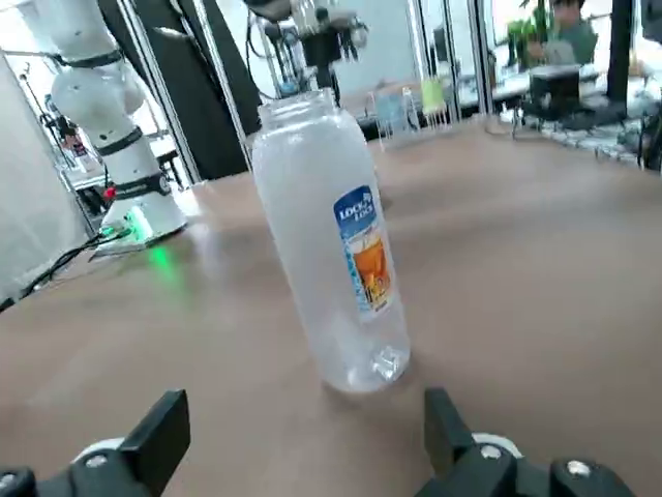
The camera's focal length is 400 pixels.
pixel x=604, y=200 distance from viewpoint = 57.7 cm.
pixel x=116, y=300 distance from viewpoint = 67.5 cm.
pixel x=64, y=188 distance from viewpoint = 169.7 cm.
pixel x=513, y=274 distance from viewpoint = 45.4 cm.
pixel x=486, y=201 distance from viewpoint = 68.1 cm.
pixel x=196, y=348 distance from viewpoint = 47.4 cm.
